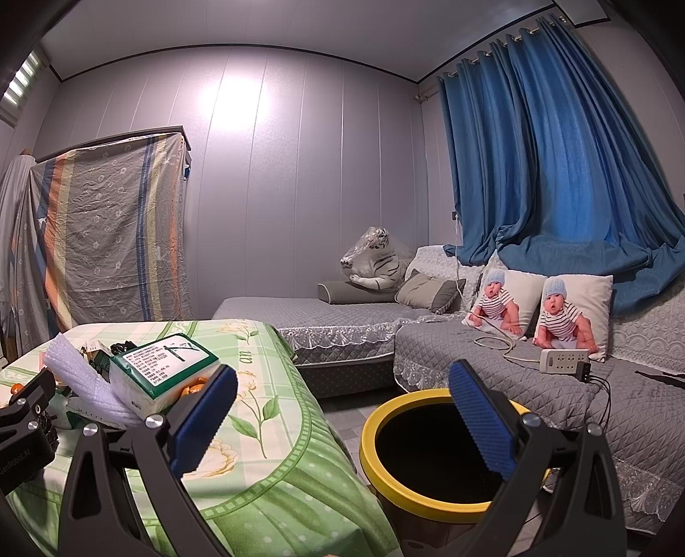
Under 3 feet from the camera, pixel column 299, row 132? -> no
What's the range from the camera to pixel column 195, row 91 (feet)? -> 5.1 feet
Compute the depth of pixel column 379, row 187 in camera coordinates. [feet] -> 7.7 feet
What is the distance between the camera and pixel column 131, row 175 (feet)? -> 3.7 feet
